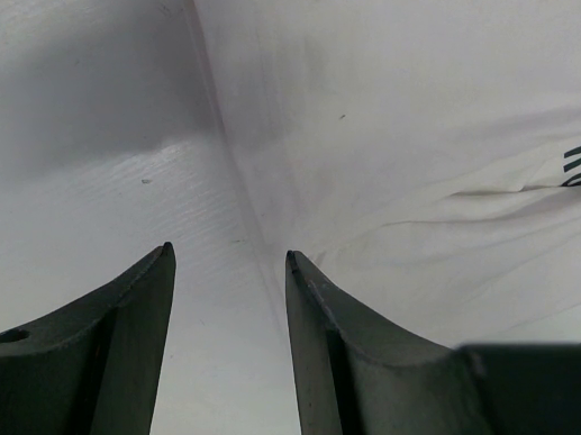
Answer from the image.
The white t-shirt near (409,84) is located 11.5 centimeters from the end effector's fingertips.
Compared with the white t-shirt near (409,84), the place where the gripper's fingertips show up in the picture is lower.
